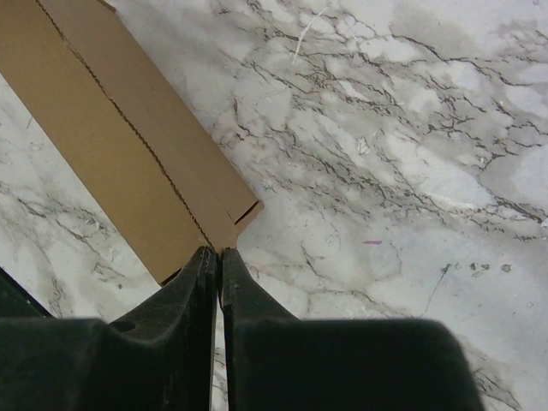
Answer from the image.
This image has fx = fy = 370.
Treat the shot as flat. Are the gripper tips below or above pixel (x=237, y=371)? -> In the shot, the gripper tips are above pixel (x=237, y=371).
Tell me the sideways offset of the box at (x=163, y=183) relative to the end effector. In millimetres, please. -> Roughly 28 mm to the left.
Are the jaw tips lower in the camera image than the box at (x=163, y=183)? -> Yes.
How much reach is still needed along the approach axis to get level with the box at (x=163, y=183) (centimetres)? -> The box at (x=163, y=183): 4.2 cm.
